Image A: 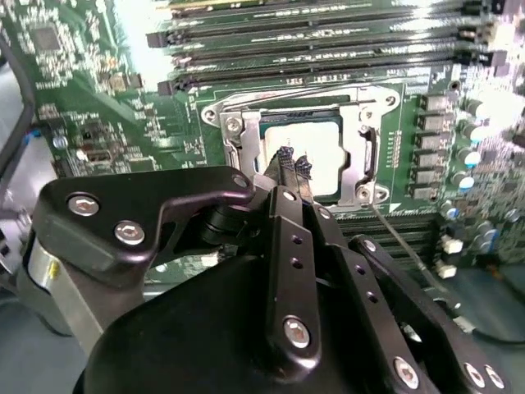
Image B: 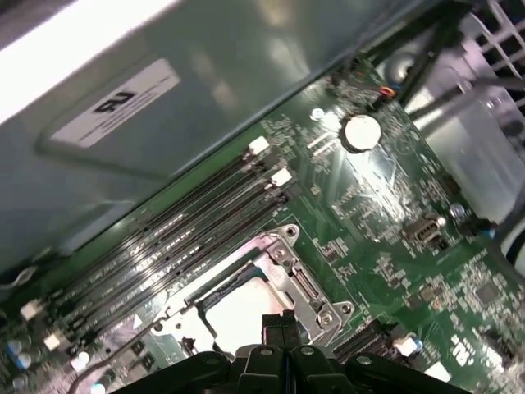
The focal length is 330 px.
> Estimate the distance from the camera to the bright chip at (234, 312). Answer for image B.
Close to 18.0 cm.
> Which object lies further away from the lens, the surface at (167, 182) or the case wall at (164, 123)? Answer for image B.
The surface at (167, 182) is farther.
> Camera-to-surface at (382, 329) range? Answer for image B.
It's about 18.3 cm away.
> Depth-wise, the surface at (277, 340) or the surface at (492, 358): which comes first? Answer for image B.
The surface at (277, 340), it seems.
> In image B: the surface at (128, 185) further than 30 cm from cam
No
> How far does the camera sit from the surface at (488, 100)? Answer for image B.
Approximately 20.5 cm.
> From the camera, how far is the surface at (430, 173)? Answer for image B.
19.2 cm.
